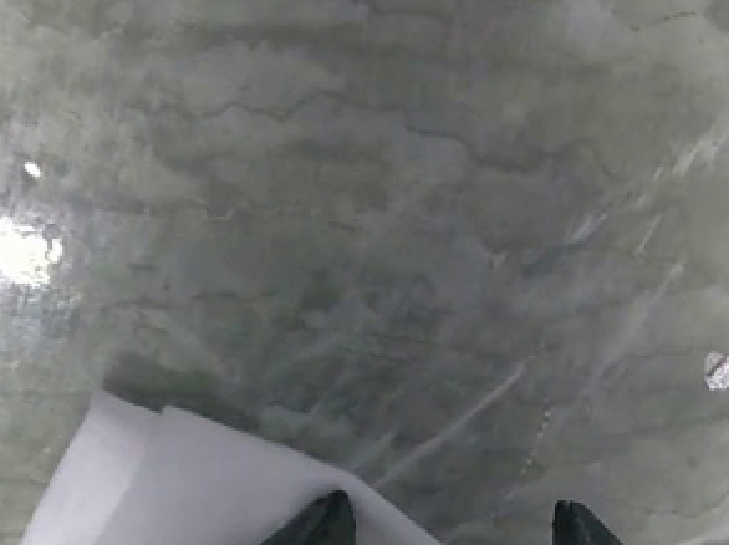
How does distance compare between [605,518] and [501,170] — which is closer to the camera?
[501,170]

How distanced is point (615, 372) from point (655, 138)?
0.119 ft

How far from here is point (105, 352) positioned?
137 mm

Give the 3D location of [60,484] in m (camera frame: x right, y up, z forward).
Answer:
(-0.043, -0.030, 0.143)

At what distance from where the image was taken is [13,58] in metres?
0.124

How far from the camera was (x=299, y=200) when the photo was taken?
134mm

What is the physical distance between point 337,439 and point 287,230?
3.3cm

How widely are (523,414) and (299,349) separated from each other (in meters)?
0.036

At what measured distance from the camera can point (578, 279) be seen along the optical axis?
142 millimetres

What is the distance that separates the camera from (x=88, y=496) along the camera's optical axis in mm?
142

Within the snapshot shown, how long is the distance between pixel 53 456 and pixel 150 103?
52 millimetres

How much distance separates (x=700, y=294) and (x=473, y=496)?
0.157 feet

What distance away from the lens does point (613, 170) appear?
0.450 ft

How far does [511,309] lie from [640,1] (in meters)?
0.045

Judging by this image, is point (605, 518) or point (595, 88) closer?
point (595, 88)

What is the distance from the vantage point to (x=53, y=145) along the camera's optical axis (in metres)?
0.128

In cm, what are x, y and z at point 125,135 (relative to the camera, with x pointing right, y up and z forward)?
(-2.9, 1.7, 12.8)

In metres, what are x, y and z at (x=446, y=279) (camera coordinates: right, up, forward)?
(0.012, -0.001, 0.140)

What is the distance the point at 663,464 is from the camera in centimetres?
15.6

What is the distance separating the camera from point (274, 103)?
0.129m
